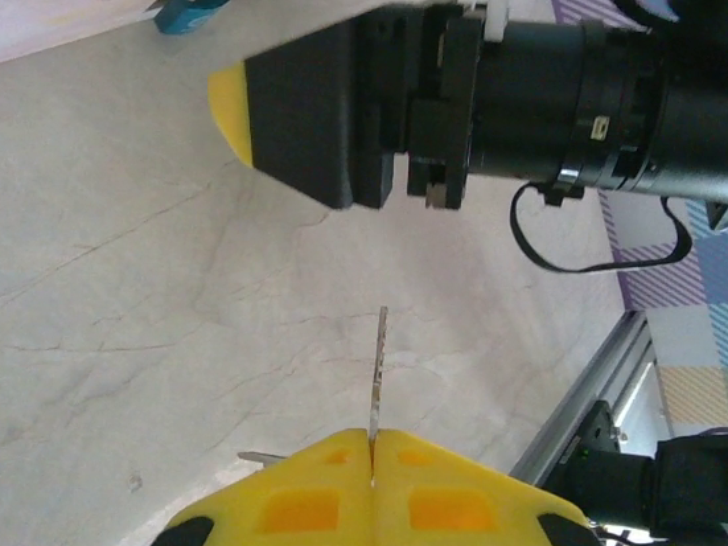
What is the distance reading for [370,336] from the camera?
0.31 metres

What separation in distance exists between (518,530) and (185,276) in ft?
0.65

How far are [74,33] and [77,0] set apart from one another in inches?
1.53

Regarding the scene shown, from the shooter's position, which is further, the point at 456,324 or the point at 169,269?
the point at 456,324

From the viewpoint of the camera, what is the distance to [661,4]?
58.3 cm

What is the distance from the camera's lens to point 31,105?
193 millimetres

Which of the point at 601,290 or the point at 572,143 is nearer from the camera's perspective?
the point at 572,143

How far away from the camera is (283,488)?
0.07m

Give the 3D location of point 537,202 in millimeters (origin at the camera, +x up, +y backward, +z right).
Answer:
(68, -498, 168)

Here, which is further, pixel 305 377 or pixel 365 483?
pixel 305 377

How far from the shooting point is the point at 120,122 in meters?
0.22

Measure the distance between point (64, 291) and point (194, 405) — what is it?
0.07 m

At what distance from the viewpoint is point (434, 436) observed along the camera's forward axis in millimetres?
344

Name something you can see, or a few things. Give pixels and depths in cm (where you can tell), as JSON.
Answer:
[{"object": "thin dull-metal key", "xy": [377, 373]}, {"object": "tiny blue-bodied padlock", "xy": [193, 7], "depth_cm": 20.7}]

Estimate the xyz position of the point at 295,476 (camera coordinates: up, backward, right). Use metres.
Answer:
(-0.029, -0.074, -0.010)

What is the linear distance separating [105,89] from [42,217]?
61 millimetres

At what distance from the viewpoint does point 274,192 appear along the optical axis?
271mm

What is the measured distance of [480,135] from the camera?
0.563 feet
